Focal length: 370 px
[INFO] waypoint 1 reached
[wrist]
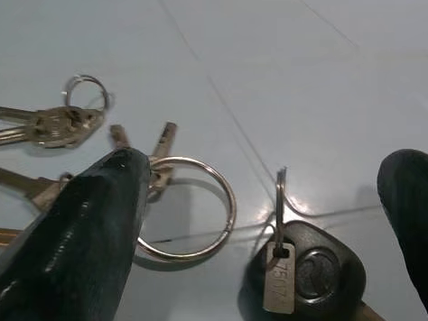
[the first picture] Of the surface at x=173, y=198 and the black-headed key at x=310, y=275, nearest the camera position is the black-headed key at x=310, y=275.
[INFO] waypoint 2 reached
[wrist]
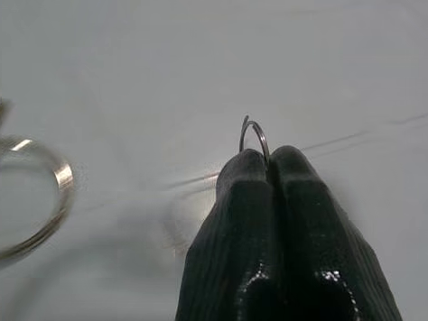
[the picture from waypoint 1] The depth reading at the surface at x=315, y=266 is eleven centimetres.
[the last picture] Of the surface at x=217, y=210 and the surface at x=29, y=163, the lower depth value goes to the surface at x=217, y=210.
